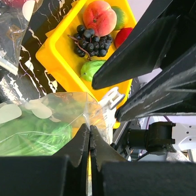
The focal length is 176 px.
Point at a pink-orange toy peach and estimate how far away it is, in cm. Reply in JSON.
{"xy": [99, 17], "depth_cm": 40.3}
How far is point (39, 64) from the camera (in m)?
0.326
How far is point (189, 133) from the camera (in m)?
0.435
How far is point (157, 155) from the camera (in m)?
0.499
